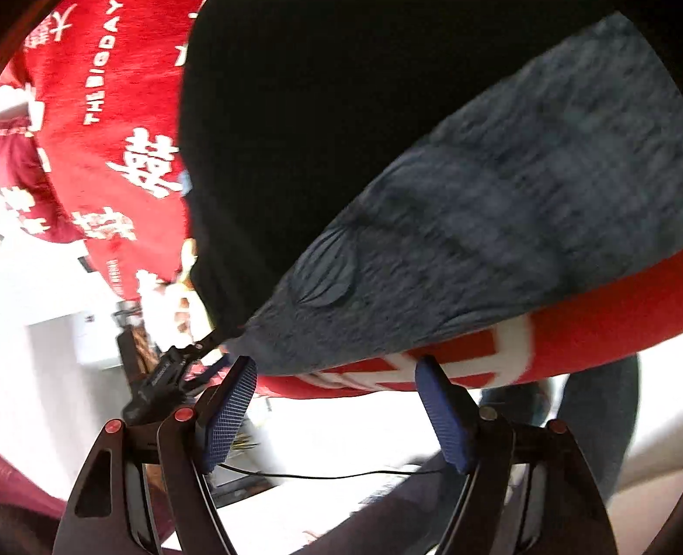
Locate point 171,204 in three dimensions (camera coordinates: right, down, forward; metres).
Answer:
(-0.438, -0.196, 0.572)

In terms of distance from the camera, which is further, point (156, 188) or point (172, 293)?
point (172, 293)

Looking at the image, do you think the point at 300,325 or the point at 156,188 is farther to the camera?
the point at 156,188

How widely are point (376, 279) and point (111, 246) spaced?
1196 mm

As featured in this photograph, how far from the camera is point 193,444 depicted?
5.7 centimetres

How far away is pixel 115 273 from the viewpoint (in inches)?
38.13

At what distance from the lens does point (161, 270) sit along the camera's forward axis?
1.027 meters

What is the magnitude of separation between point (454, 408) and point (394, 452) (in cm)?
99.7

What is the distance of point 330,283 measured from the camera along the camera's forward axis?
8.3 cm

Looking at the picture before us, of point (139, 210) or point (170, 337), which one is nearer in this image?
point (139, 210)

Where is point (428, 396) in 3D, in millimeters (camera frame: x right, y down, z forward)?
(33, 45, 90)

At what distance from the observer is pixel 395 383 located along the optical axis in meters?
0.150

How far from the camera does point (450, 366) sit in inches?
3.91

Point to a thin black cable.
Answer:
(319, 478)

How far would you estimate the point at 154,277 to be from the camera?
104.5 centimetres

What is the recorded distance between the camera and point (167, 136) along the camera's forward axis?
15.82 inches

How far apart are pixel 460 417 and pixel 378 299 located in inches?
1.78

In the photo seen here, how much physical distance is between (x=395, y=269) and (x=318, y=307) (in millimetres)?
38
